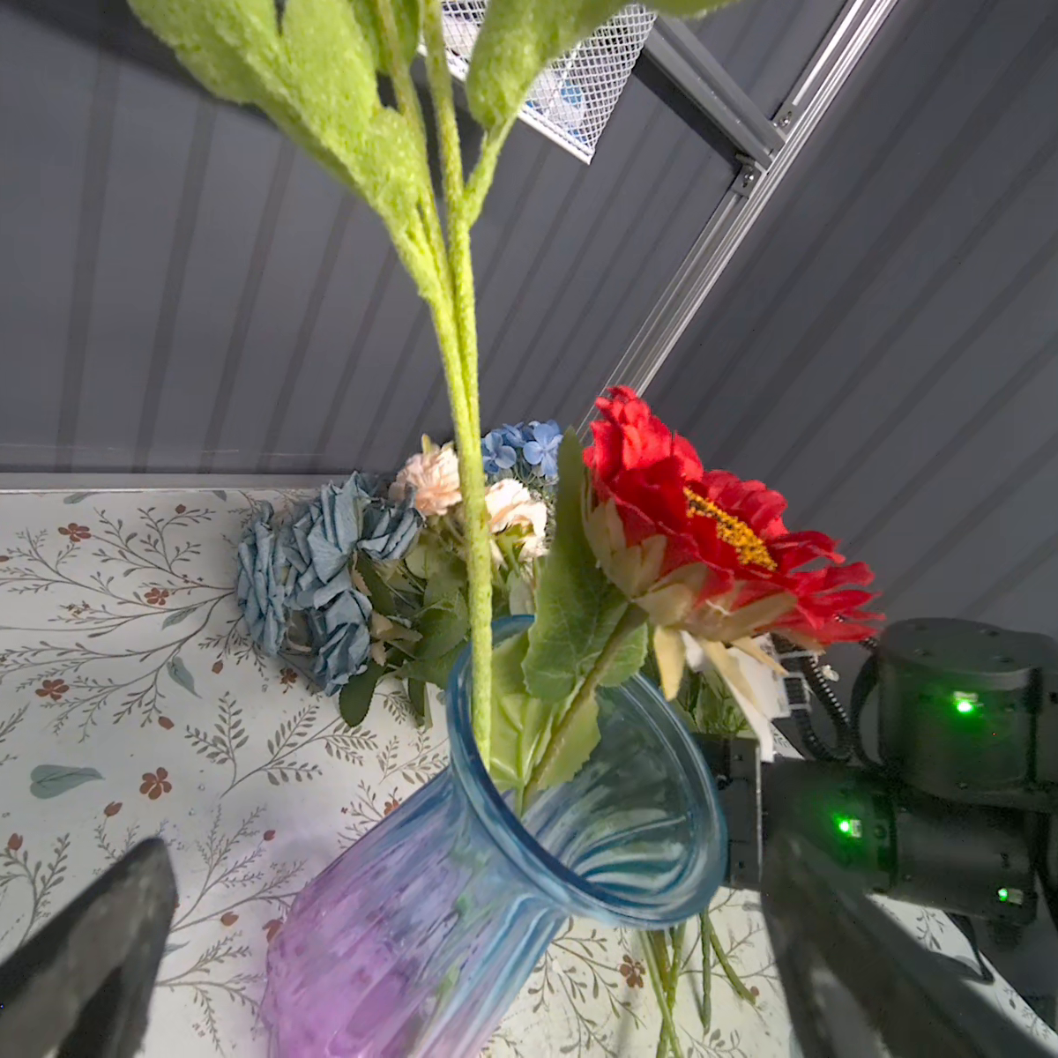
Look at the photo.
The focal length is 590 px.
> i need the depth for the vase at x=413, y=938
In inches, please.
8.1 inches
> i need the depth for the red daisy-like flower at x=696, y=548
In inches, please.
5.5 inches
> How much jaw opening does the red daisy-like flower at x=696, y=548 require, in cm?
7.2 centimetres
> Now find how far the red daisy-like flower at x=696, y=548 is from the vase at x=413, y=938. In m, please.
0.162 metres
